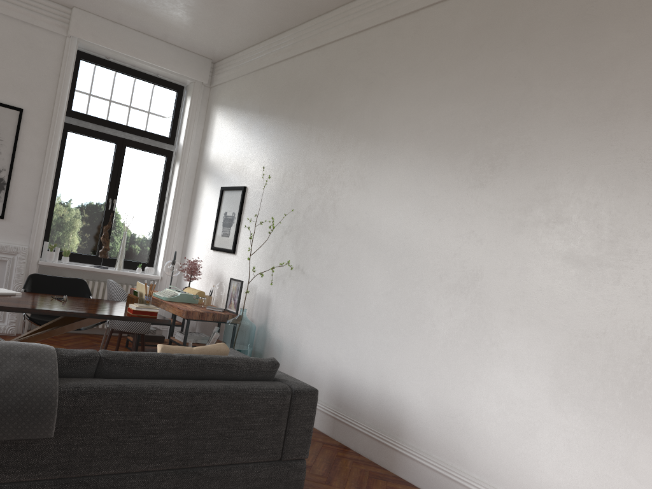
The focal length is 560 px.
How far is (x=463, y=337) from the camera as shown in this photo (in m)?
3.86

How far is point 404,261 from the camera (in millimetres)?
4418

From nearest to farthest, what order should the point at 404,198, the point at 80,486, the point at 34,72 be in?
the point at 80,486 < the point at 404,198 < the point at 34,72

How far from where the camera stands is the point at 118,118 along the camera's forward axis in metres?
7.60

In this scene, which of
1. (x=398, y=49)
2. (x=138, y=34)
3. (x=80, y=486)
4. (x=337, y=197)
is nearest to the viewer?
(x=80, y=486)

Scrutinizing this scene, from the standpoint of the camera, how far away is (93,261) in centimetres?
753

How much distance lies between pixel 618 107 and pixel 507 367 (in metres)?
1.67

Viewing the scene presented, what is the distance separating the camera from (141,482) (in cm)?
293

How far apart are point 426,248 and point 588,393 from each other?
1563 millimetres

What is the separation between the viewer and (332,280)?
5.12 metres

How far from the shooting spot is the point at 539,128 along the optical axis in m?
3.62

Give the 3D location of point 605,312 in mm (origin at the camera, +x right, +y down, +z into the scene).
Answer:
(1540, 310, 3114)

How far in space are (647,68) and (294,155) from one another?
3.53 metres

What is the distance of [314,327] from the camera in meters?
5.23

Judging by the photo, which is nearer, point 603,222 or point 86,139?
point 603,222

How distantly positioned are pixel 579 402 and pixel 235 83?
5845mm

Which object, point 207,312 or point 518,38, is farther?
point 207,312

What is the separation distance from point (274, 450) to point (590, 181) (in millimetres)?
2460

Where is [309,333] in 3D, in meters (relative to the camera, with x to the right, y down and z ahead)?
(-0.16, 0.72, 5.29)

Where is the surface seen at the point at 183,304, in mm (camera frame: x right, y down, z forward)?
(-1564, 524, 6179)

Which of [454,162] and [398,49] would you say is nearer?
[454,162]

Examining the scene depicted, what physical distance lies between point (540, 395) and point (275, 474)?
5.43ft

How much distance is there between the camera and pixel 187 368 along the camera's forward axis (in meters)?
3.21
